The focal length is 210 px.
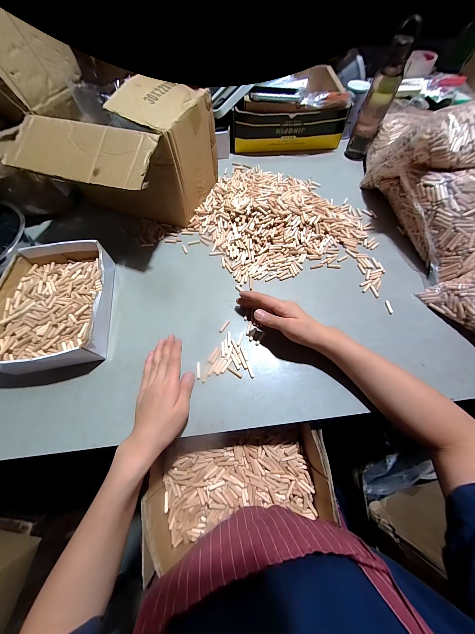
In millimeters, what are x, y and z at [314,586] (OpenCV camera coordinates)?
(67, 235, 180)

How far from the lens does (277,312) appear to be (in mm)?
346

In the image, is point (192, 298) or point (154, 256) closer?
point (192, 298)

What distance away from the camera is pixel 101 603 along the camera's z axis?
24.0 cm

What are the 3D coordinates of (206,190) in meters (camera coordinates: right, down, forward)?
(-0.085, -0.344, 0.561)

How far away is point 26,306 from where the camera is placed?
1.239ft

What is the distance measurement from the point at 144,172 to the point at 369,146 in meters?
0.645

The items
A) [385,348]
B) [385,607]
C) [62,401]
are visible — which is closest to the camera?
[385,607]

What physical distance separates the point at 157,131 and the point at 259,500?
65.8 cm

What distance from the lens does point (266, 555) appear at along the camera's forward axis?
0.660ft

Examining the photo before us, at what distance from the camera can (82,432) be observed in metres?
0.323

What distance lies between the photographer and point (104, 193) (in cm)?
53.0

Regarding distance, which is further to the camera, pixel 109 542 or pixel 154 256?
pixel 154 256

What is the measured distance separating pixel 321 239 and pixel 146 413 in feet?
1.639

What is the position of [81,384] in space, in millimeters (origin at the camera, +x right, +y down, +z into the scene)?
(-269, 116, 355)

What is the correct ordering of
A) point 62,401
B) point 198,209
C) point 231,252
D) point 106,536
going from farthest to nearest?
point 198,209 → point 231,252 → point 62,401 → point 106,536

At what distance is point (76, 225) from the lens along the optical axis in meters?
0.549

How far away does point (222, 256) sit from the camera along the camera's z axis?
1.564 ft

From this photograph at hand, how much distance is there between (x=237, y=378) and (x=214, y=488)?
0.196 m

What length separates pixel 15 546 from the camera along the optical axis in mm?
424

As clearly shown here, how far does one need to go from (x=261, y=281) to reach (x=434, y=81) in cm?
80.1

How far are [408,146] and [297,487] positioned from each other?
27.39 inches

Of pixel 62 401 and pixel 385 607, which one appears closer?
pixel 385 607
